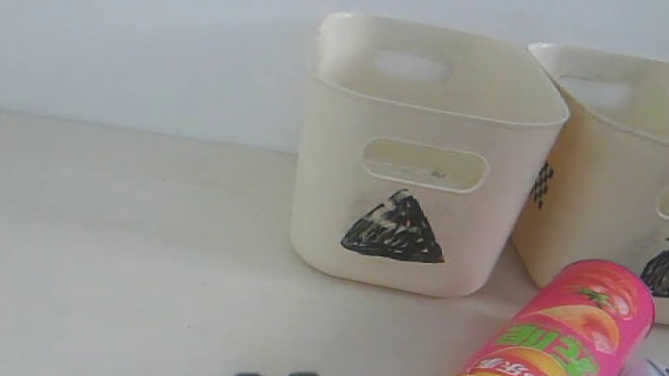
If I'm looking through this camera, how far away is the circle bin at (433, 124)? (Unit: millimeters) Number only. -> 396
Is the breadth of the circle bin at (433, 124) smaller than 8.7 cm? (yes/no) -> no
